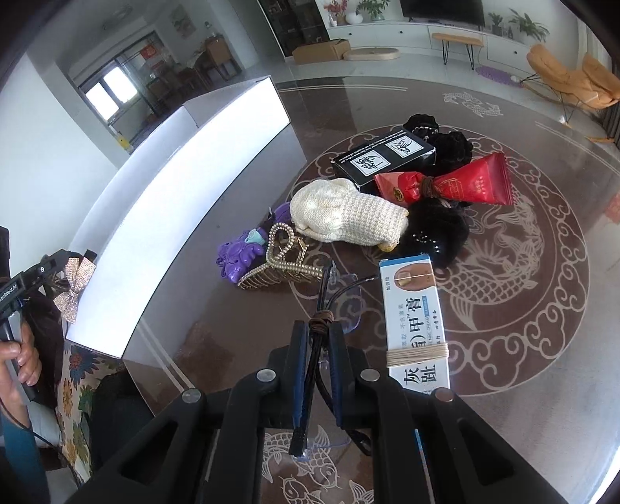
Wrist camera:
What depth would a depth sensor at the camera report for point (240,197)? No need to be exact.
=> Depth: 13 in.
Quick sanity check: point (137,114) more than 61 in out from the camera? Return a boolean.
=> True
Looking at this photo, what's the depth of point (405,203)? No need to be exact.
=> Roughly 8 in from the viewpoint.
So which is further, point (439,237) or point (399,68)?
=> That's point (399,68).
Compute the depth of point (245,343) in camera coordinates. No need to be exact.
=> Roughly 8 in from the viewpoint.
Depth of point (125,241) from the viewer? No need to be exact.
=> Estimated at 9 in.
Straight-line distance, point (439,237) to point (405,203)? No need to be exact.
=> Straight line: 2 in.
